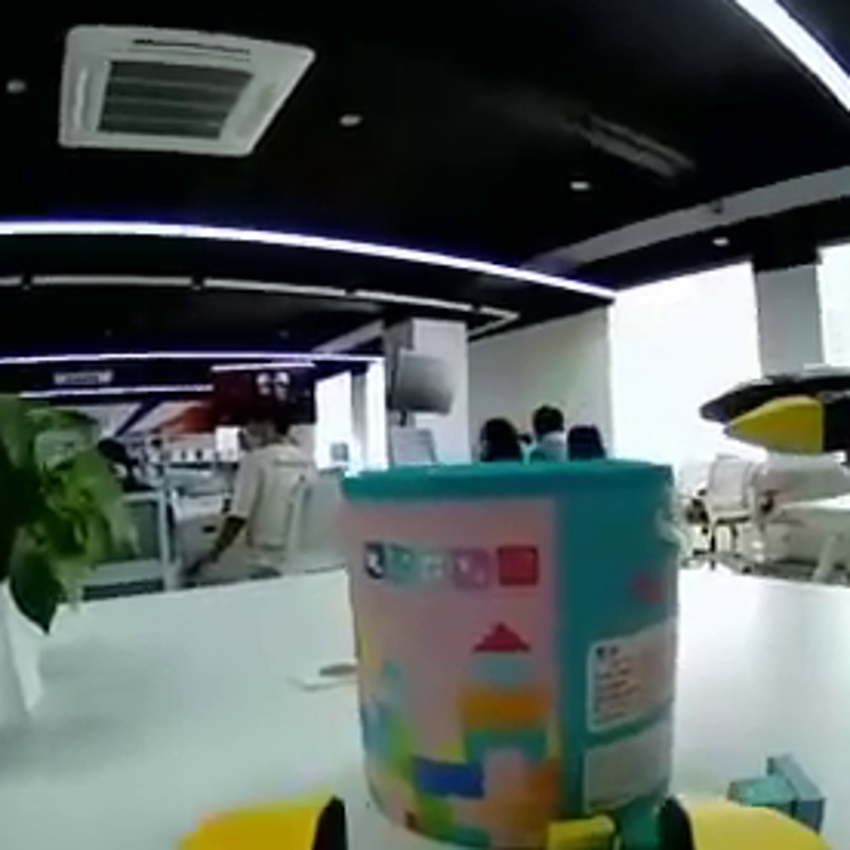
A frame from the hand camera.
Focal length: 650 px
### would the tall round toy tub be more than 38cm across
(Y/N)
N

